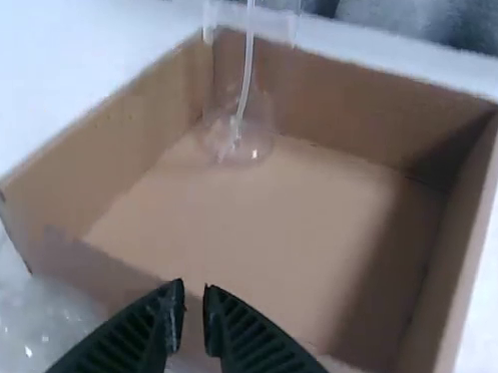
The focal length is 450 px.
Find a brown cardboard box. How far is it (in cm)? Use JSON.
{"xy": [350, 236], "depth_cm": 26.4}
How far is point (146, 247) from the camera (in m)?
0.251
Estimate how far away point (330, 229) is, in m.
0.267
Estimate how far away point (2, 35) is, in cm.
38.8
